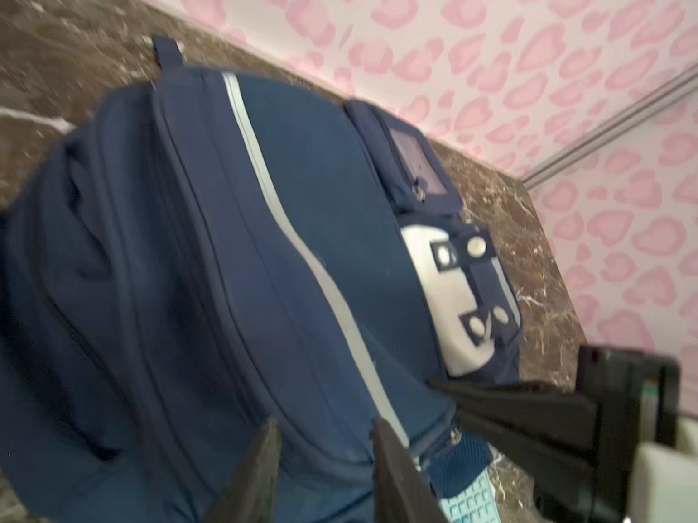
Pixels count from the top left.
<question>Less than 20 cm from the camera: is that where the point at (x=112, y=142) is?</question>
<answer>yes</answer>
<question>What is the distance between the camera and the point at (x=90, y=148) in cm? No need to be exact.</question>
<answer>14</answer>
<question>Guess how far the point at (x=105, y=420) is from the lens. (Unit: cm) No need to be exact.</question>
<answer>14</answer>
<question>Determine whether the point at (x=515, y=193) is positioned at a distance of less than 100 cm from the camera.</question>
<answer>yes</answer>
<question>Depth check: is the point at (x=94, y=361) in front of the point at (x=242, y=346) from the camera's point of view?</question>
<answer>no</answer>
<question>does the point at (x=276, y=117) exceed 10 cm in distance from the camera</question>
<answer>yes</answer>
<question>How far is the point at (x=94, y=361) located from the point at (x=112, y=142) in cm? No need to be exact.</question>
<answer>10</answer>
